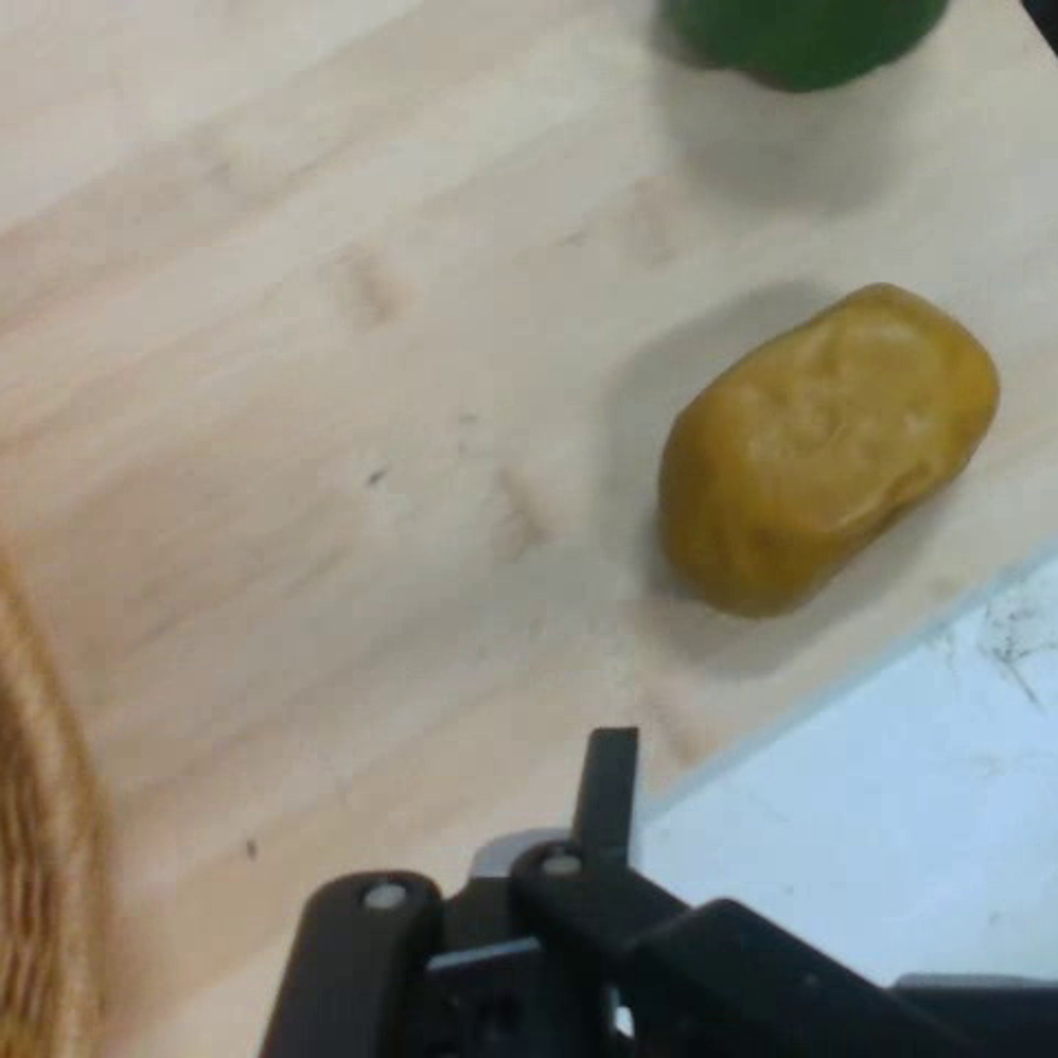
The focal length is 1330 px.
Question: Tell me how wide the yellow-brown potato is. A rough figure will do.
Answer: Edge to edge, the yellow-brown potato spans 5 centimetres.

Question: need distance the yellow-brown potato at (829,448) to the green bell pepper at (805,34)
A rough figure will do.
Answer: The estimated distance from the green bell pepper to the yellow-brown potato is 11 centimetres.

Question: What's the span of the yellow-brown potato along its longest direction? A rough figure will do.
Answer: At its longest, the yellow-brown potato measures roughly 9 centimetres.

